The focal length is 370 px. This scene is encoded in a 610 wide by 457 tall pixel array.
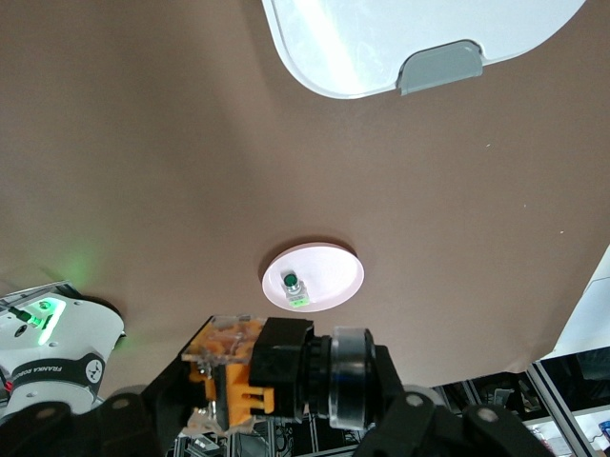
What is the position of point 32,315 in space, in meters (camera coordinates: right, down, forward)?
(-0.459, 0.139, 0.610)

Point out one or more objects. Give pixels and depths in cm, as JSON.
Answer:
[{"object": "orange switch", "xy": [236, 392], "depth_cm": 12.5}]

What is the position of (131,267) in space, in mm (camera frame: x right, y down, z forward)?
(-292, 57, 608)

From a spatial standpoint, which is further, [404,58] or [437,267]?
[437,267]

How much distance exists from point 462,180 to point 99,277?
0.61 metres

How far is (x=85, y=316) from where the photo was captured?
62.4 cm

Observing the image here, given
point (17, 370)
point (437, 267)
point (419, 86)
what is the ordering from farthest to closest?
point (437, 267) > point (17, 370) > point (419, 86)

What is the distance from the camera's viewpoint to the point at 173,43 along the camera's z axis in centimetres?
38.7

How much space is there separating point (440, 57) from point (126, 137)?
36.9 cm

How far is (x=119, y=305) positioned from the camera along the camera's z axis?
67.2 centimetres

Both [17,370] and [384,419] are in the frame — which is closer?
[384,419]

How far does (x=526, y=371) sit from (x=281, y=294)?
0.86 metres

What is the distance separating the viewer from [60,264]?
583mm

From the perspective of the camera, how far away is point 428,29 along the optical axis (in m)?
0.26

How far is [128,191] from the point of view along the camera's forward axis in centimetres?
50.7

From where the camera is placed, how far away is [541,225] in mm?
663

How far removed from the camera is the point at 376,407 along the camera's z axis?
0.13 m

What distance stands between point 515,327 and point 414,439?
38.90 inches
